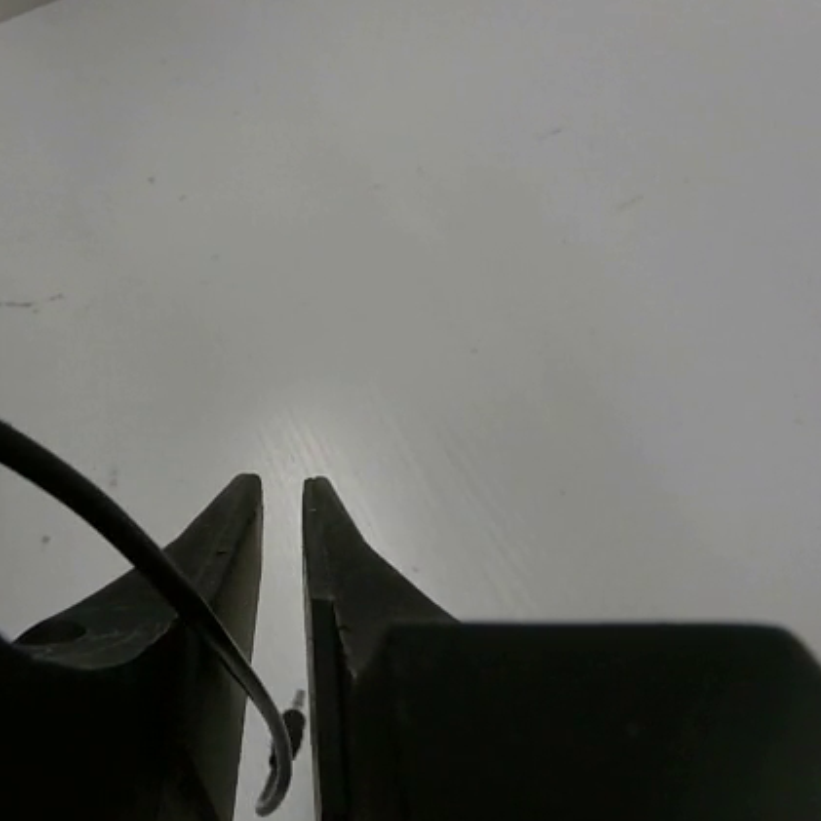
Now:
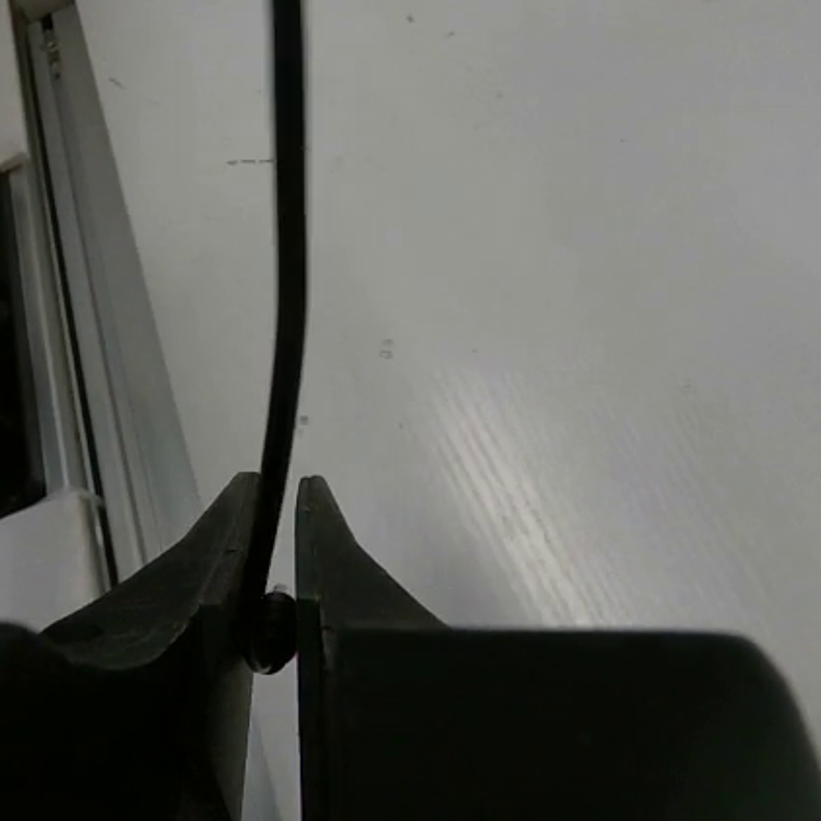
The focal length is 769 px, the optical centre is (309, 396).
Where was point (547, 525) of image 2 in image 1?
hidden
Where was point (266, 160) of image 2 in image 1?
[25, 304]
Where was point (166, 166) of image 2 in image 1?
out of view
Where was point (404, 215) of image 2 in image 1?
[137, 361]
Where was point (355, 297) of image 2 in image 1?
[94, 433]
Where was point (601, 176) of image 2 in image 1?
[286, 333]
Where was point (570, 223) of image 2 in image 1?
[260, 373]
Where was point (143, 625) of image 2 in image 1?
on the gripper
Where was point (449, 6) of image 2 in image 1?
[185, 170]
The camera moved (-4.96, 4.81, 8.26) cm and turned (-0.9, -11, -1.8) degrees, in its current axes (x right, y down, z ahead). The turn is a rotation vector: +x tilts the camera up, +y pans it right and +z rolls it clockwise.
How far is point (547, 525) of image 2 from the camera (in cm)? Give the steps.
Match in image 1: hidden, so can't triangulate
Estimated depth ≈ 23.3 cm
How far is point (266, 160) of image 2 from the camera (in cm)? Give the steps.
Match in image 1: (25, 304)
Lens distortion: small
With the camera's turn undone = (25, 304) rotated by (0.9, 11, 1.8) degrees = (186, 290)
Parallax in y = 290 − 160 = 130 px
Pixels from centre = 290 − 396 = -106 px
Depth = (focal length × move down − pixels from centre × move ahead) / parallax = (769 × 4.81 − (-106) × 8.26) / 130 = (3698.89 − (-875.56)) / 130 = 4574.45 / 130 = 35.2 cm
